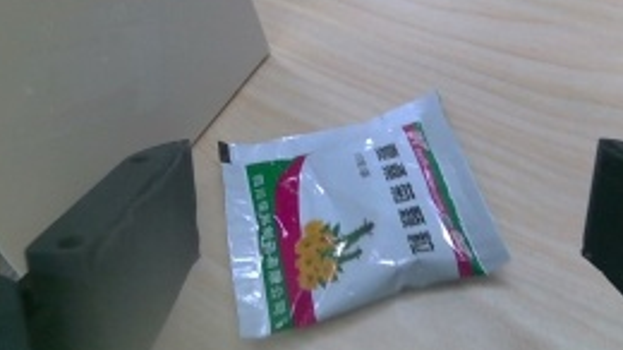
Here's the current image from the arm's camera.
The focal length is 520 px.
<question>Can you tell whether the small white packet is broader than 6 cm? Answer yes or no.</question>
<answer>yes</answer>
<question>Find the distance between the small white packet and the camera. [centimetres] Reply in plain English.</question>
<answer>Maybe 16.2 cm.</answer>
